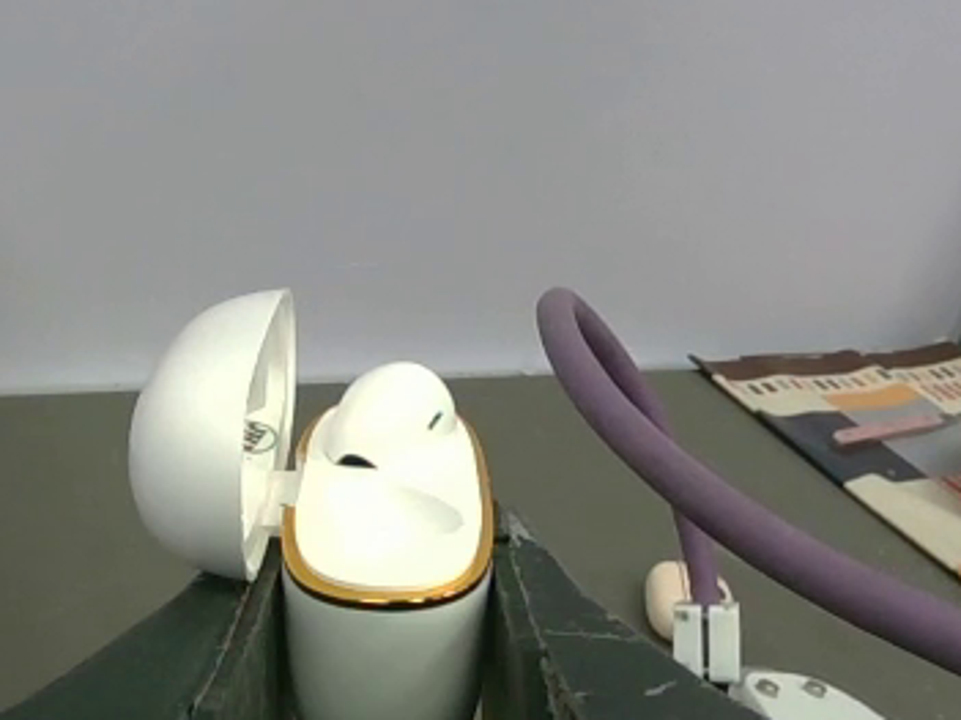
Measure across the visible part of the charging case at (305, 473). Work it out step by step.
True span ≈ 5.3 cm
Endpoints: (191, 321), (475, 700)
Span in the image = sqrt((475 - 191)^2 + (700 - 321)^2) = 474 px
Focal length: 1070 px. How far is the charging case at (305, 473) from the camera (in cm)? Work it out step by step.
Depth = focal length * true span / span in the image = 1070 * 5.3 / 474 = 12.0 cm
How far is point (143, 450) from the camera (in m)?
0.11
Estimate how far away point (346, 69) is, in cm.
64.9
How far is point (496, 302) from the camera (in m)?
0.78
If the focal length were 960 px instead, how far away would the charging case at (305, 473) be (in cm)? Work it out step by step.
Depth = focal length * true span / span in the image = 960 * 5.3 / 474 = 10.7 cm
